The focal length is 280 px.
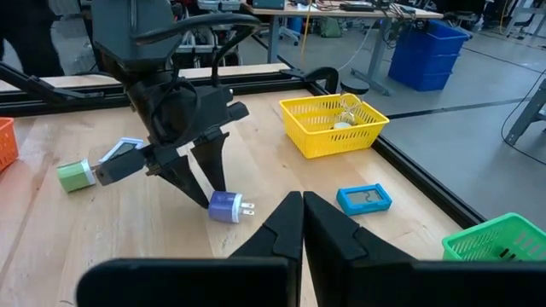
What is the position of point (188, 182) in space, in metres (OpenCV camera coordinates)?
(-0.095, 0.031, 0.302)

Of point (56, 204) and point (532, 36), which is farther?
point (532, 36)

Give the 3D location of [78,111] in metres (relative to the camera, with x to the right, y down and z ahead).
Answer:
(-0.365, -0.080, 0.508)

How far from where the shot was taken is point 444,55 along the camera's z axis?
8.605 feet

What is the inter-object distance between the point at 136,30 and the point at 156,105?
0.074m

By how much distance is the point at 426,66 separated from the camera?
2.633 m

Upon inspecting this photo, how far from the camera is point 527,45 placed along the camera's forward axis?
14.807 feet

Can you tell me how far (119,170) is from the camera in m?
0.249

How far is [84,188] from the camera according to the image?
0.354 metres

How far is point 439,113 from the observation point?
2.419 metres

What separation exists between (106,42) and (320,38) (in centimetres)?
412.1

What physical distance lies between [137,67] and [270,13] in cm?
182.1

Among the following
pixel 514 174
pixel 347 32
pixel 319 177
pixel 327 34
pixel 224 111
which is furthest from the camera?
pixel 347 32

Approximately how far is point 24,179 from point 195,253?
26.4 cm

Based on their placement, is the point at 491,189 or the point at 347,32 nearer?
the point at 491,189

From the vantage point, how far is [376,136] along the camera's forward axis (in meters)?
0.458

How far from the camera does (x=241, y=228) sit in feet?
1.062

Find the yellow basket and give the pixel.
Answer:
(335, 125)
